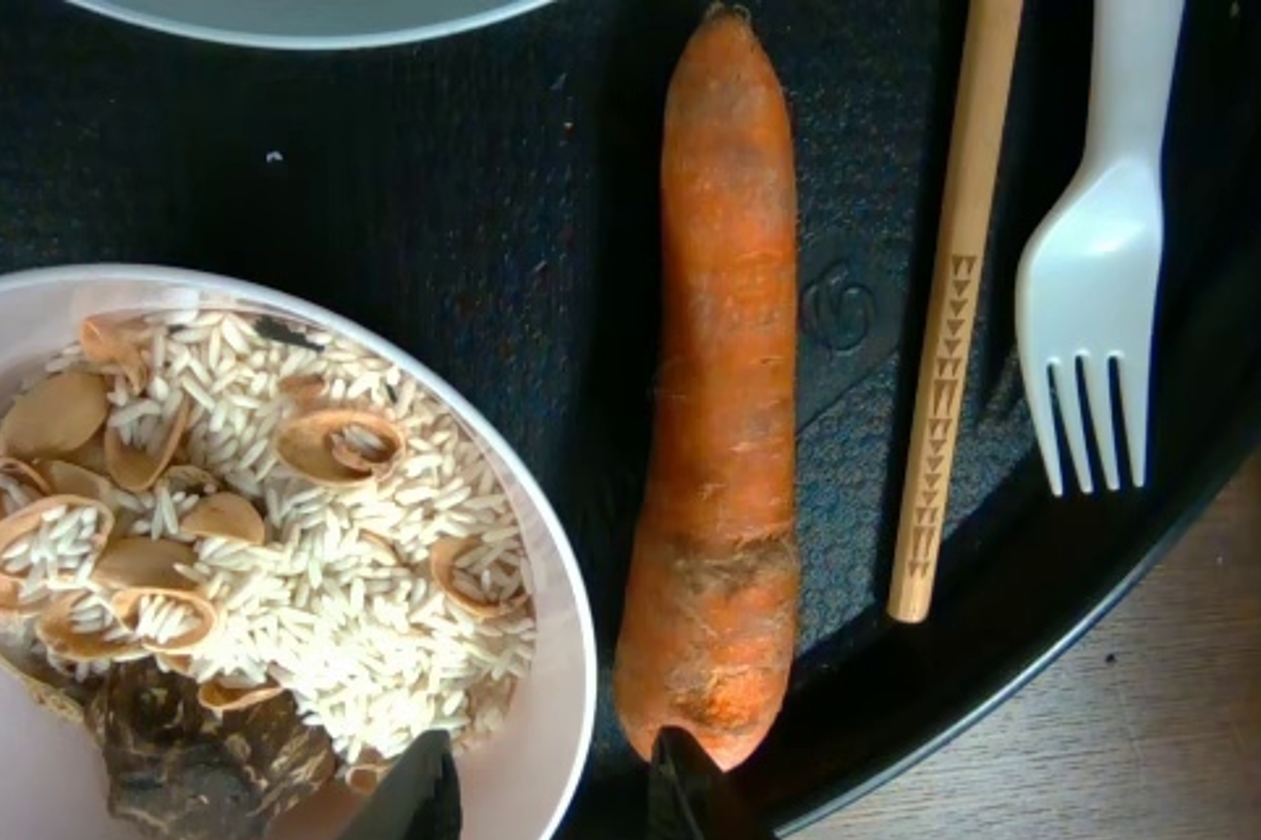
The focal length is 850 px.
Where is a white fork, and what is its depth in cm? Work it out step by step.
Pixel: (1087, 302)
Endpoints: (1031, 239), (1161, 250)
Apparent size = √((1161 - 1031)² + (250 - 239)²) = 130 px
Actual size ≈ 2.2 cm
Depth = focal length × actual size / apparent size = 850 × 2.2 / 130 = 14.4 cm
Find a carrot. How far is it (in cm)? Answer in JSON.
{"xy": [707, 637], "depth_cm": 14.1}
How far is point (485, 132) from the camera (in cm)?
14.1
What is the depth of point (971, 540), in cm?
17.1
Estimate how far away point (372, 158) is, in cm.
14.1
